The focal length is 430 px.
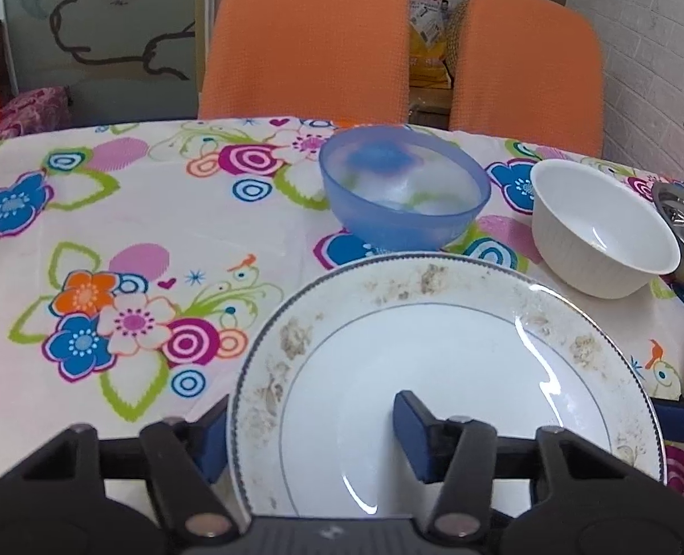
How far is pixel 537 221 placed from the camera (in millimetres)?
245

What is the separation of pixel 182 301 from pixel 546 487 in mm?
185

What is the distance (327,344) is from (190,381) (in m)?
0.06

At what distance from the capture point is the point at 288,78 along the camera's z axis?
2.321 feet

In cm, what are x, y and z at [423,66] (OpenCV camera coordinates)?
(22.3, -57.8, 104.4)

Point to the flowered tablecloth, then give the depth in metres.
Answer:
[123, 205], 0.257 metres

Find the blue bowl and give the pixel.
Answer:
[402,193]

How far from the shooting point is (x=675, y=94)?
2.183 ft

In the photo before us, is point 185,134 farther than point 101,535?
Yes

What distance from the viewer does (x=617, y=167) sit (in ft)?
1.35

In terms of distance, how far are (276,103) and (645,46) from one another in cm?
90.0

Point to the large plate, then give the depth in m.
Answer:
(465,353), 0.186 m

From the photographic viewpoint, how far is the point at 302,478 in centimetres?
13.7

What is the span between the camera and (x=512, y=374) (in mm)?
180

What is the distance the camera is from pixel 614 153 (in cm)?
91.6

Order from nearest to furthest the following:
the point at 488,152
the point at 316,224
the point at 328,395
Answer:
the point at 328,395 → the point at 316,224 → the point at 488,152

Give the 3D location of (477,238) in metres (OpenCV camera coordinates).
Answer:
(0.086, -0.026, 0.261)

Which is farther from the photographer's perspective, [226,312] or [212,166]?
[212,166]

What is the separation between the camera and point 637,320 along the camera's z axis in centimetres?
23.3

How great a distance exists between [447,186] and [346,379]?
15.7 centimetres
